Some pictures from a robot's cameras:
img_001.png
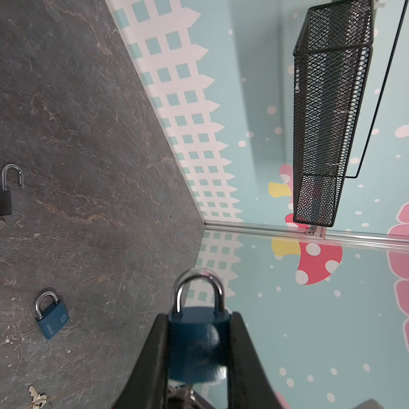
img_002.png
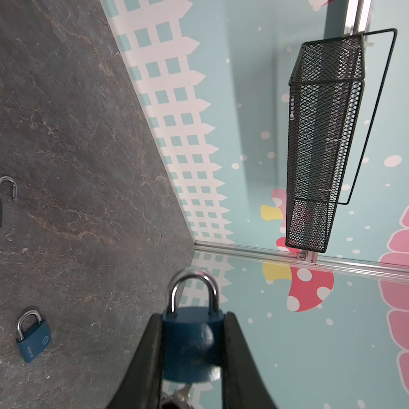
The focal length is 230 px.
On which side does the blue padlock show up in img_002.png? left
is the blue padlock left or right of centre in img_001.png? left
